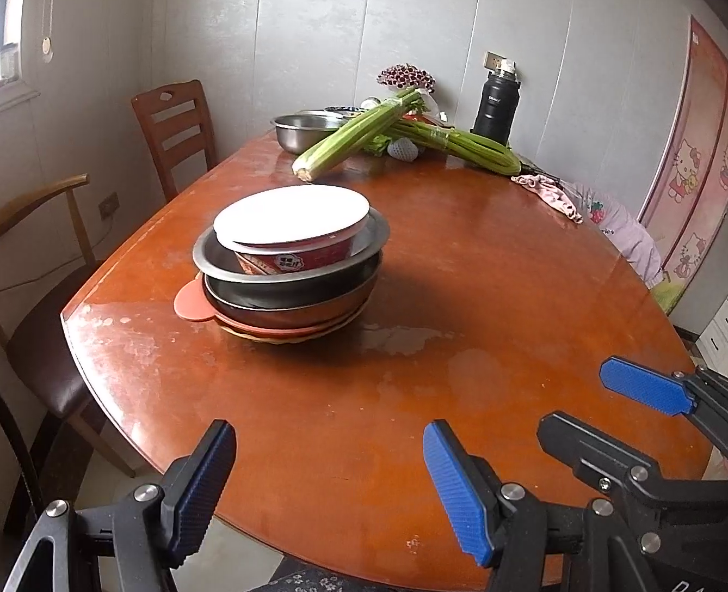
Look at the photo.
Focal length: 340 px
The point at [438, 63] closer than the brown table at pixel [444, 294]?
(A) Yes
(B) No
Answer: (B)
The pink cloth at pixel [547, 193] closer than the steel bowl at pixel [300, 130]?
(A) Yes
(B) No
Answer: (B)
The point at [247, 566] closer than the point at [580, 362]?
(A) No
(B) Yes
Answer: (A)
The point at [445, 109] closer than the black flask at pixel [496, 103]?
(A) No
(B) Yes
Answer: (A)
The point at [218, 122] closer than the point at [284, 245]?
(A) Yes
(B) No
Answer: (B)
